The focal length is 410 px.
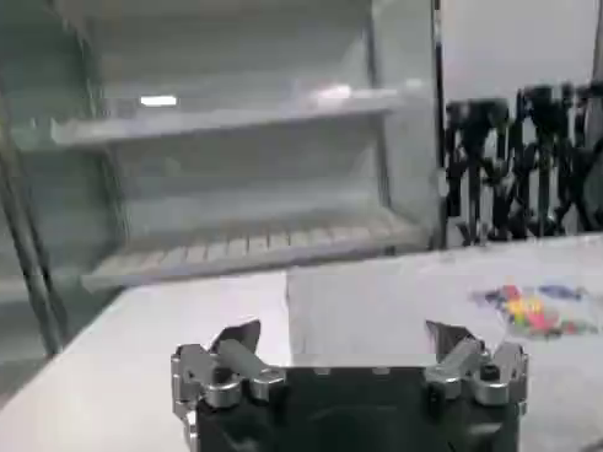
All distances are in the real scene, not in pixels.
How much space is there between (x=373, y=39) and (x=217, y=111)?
0.655m

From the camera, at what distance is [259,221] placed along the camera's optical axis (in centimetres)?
139.1

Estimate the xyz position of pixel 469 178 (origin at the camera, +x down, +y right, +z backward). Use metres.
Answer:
(-0.146, 0.521, -1.230)

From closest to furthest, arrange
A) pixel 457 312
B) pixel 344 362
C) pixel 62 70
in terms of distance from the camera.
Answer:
pixel 344 362
pixel 457 312
pixel 62 70

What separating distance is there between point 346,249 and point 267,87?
65.3 centimetres

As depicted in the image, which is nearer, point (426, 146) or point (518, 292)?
point (518, 292)

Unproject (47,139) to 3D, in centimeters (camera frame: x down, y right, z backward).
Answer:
(-21.5, -63.2, -103.4)

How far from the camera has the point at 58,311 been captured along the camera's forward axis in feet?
3.134

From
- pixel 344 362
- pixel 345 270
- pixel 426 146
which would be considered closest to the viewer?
pixel 344 362

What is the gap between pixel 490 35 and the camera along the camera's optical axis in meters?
1.632

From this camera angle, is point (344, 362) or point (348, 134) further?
point (348, 134)

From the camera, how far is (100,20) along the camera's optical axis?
50.25 inches

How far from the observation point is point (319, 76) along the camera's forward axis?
1401mm

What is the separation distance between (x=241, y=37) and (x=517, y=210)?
3.482ft

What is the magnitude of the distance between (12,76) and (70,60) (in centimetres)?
33.2

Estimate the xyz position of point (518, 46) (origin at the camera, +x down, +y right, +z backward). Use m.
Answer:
(-0.752, 0.911, -1.654)

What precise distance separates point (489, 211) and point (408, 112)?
1.317 feet

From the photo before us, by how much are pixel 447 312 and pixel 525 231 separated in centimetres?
91.6

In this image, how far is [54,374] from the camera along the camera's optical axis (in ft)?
1.611

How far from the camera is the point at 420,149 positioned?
107.5 centimetres

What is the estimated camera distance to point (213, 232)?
1337mm

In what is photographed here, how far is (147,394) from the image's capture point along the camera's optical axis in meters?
0.431

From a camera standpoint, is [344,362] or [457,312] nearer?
[344,362]
